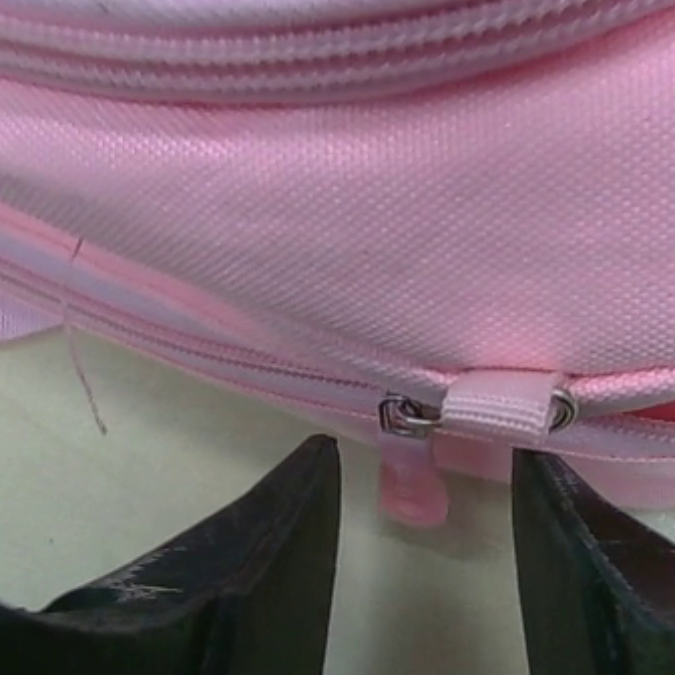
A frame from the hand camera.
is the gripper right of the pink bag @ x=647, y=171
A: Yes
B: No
B

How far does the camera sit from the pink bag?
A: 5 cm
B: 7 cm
B

